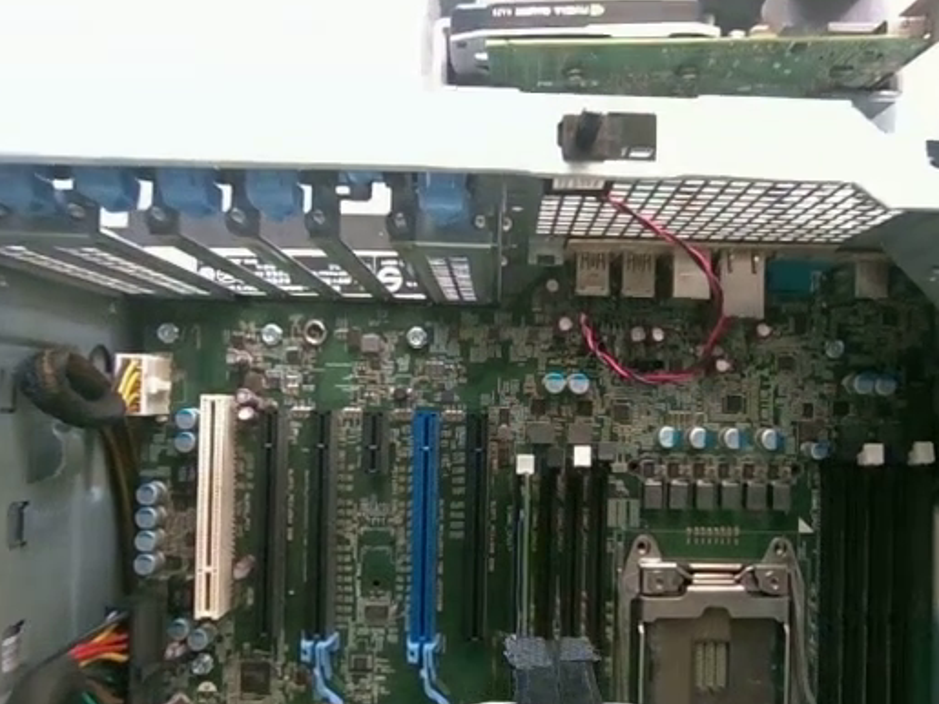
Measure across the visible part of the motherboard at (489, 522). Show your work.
True size ≈ 27.2 cm
Endpoints: (140, 551), (819, 496)
Apparent size = √((819 − 140)² + (551 − 496)²) = 681 px
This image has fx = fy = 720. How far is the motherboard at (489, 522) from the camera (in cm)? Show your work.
Depth = focal length × true size / apparent size = 720 × 27.2 / 681 = 28.8 cm
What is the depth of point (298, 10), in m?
0.305
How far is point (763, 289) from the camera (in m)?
0.265
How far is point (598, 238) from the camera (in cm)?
25.9
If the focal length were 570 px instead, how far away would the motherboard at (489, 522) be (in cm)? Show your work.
Depth = focal length × true size / apparent size = 570 × 27.2 / 681 = 22.8 cm
